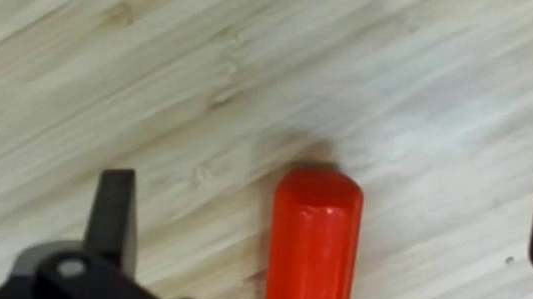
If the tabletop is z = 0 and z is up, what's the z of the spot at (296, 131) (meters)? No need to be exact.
Approximately 0.00m.

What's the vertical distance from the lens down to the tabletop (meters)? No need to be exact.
Approximately 0.20m.

